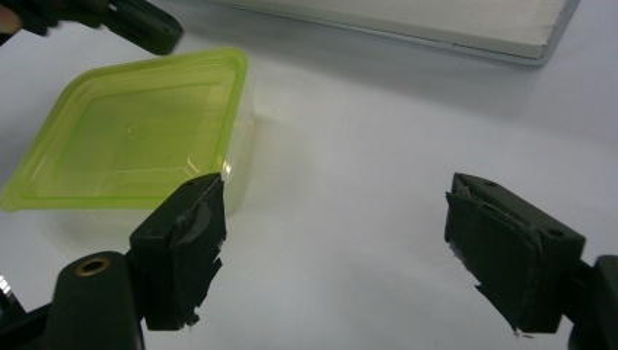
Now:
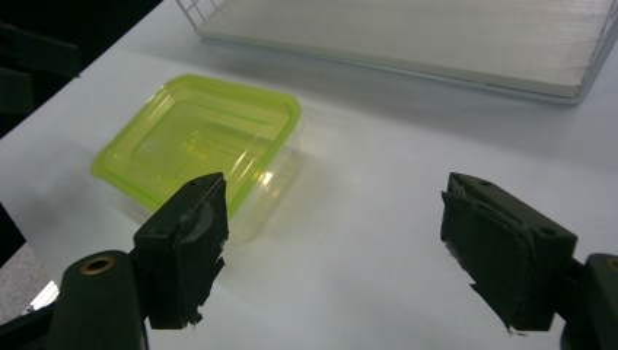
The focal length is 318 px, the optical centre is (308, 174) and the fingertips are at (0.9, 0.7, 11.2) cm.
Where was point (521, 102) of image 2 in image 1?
[487, 64]
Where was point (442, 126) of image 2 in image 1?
[407, 90]
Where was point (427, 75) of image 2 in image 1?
[392, 34]
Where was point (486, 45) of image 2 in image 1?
[454, 2]
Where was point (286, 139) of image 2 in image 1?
[238, 103]
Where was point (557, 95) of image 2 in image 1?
[523, 56]
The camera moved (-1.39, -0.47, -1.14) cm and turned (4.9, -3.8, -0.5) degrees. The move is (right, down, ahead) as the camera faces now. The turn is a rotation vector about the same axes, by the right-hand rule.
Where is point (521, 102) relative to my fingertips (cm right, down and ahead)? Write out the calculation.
In image 1: (487, 64)
Lens distortion: small, but the shift is too small to rely on once the turn is undone
Depth by eye ≈ 21.3 cm
Right of the camera ≈ 14.4 cm
Down from the camera ≈ -4.9 cm
From the fingertips = (right, down, depth) - fingertips = (14.4, -4.9, 21.3) - (0.9, 0.7, 11.2) = (13.5, -5.6, 10.1) cm
Between the fingers? no
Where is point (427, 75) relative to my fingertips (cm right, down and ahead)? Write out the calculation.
In image 1: (392, 34)
Lens distortion: small, but the shift is too small to rely on once the turn is undone
Depth by eye ≈ 24.7 cm
Right of the camera = (x - centre x) * depth / focal length = (427 - 308) * 24.7 / 318 = 9.2 cm
Down from the camera = (y - centre y) * depth / focal length = (75 - 174) * 24.7 / 318 = -7.7 cm
From the fingertips = (right, down, depth) - fingertips = (9.2, -7.7, 24.7) - (0.9, 0.7, 11.2) = (8.3, -8.4, 13.5) cm
Between the fingers? no
